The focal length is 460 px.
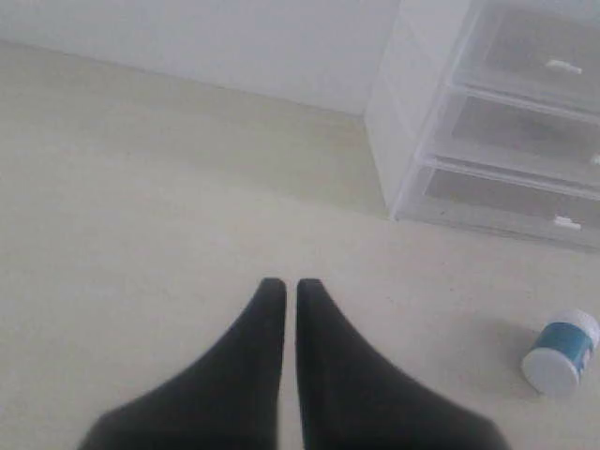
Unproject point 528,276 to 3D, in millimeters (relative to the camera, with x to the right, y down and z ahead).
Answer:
(224, 70, 452)

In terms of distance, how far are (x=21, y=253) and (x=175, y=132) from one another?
0.763 feet

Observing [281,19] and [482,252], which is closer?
[482,252]

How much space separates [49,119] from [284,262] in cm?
30.4

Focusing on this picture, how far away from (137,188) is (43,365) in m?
0.189

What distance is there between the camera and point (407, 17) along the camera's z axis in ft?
1.779

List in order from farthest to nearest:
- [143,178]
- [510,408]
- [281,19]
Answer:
[281,19], [143,178], [510,408]

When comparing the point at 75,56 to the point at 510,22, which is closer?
the point at 510,22

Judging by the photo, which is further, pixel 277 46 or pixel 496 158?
pixel 277 46

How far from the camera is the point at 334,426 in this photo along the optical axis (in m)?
0.053

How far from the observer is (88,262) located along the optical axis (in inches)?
13.58

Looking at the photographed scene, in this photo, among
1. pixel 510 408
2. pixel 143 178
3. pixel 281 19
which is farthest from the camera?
pixel 281 19

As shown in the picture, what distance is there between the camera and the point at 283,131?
0.591 metres

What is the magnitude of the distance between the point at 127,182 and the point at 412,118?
28.3 cm

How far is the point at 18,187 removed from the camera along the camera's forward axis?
39.5 cm

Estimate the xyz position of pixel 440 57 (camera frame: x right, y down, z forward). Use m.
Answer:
(0.127, -0.131, 0.415)

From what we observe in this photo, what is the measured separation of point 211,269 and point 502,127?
0.292 metres

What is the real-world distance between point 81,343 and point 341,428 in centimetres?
28.3

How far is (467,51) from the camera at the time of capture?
1.271ft

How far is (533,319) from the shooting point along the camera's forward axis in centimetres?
40.3

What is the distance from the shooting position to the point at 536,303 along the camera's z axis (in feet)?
1.378

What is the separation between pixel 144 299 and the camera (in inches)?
12.89

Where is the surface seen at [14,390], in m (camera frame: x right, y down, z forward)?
(-0.157, 0.103, 0.258)
